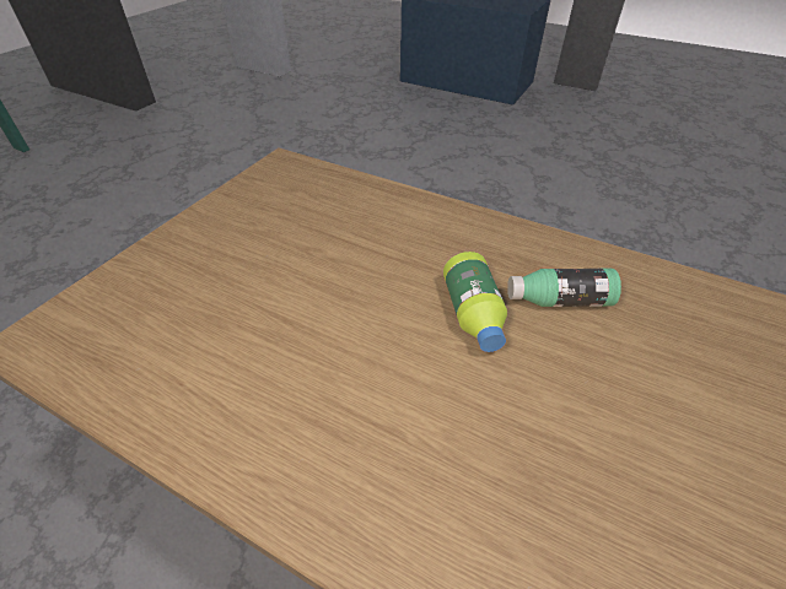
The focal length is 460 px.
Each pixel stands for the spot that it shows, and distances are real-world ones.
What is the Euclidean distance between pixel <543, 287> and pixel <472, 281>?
9 cm
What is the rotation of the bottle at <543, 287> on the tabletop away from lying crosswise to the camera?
1°
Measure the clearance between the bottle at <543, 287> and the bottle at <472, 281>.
2 cm
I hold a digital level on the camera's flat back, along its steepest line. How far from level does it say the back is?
45°
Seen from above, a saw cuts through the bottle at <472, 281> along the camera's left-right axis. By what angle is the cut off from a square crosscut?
9°
